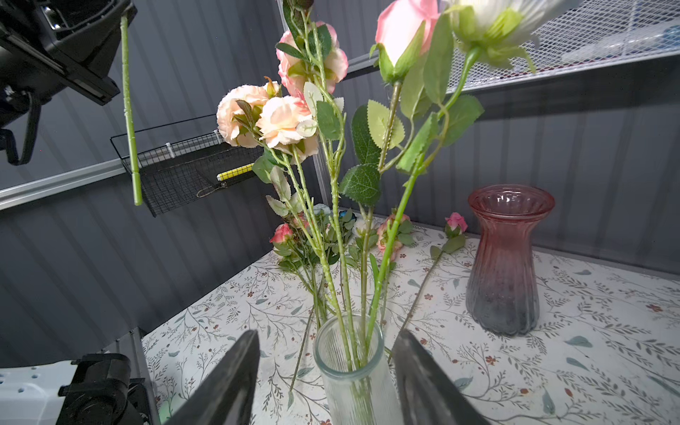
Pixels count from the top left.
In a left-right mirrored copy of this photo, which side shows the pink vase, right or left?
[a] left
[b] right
a
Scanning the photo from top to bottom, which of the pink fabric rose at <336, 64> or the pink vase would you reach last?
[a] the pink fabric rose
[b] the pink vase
b
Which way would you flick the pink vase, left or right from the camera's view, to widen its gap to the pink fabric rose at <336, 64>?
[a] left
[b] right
b
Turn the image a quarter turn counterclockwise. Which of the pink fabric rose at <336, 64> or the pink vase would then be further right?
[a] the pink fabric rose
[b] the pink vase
b
